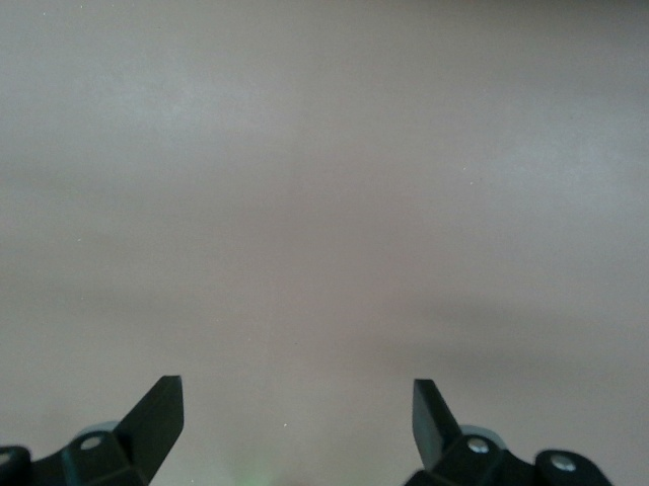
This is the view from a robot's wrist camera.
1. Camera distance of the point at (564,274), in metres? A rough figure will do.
0.59 metres
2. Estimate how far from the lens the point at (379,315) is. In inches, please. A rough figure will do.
24 inches
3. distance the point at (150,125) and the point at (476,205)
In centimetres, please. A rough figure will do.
49 centimetres
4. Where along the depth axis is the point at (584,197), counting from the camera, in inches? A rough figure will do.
22 inches
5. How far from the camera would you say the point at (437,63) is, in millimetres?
545 millimetres
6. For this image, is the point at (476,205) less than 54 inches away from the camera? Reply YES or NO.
YES
